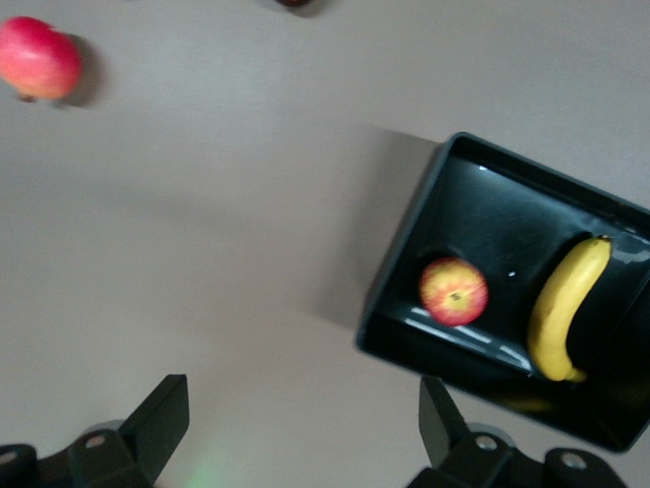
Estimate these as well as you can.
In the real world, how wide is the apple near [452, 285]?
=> 74 millimeters
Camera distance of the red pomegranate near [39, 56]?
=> 403 millimeters
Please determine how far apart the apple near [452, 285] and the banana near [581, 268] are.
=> 151 millimeters
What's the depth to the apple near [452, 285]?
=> 427 millimeters
